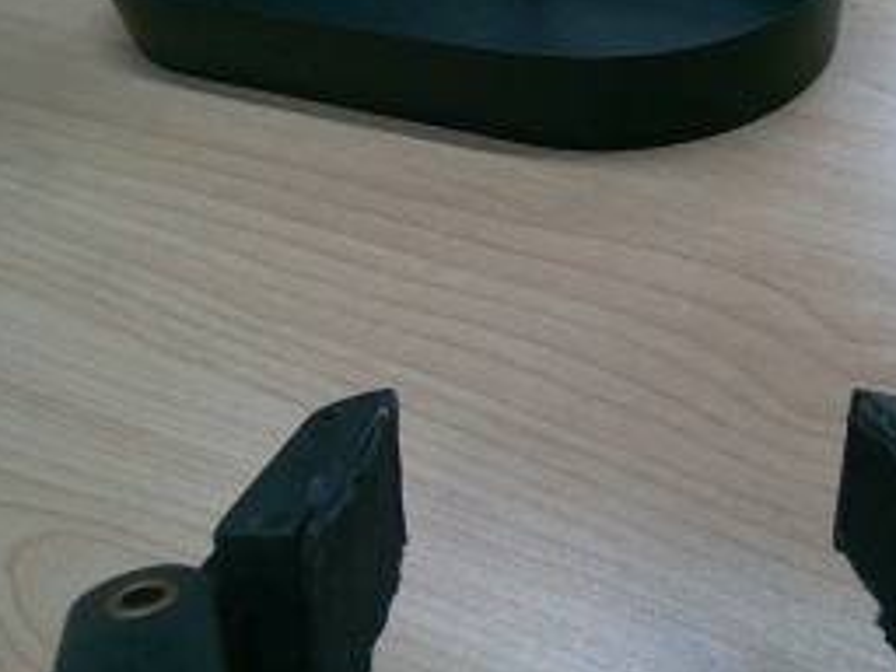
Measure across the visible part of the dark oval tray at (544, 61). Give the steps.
Actual size: about 24.1 cm
Edge pixels: (159, 64), (824, 64)
Apparent size = 824 - 159 = 665 px
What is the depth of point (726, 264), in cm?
19.6
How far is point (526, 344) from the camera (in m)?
0.185
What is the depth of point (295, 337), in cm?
19.4
